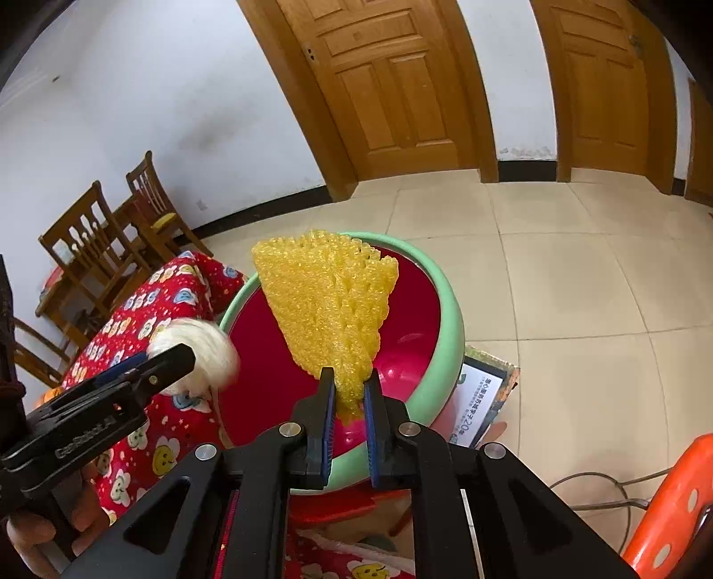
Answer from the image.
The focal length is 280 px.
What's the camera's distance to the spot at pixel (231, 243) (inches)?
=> The depth is 71.4 inches.
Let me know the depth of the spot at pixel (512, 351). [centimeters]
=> Roughly 65.6 centimeters from the viewpoint.
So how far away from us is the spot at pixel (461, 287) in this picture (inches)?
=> It's 34.1 inches away.
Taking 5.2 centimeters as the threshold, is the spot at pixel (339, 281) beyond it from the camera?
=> yes
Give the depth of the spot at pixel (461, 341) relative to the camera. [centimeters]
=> I'd say 16.3 centimeters.
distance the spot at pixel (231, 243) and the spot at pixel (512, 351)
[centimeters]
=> Best guess: 182.5 centimeters.
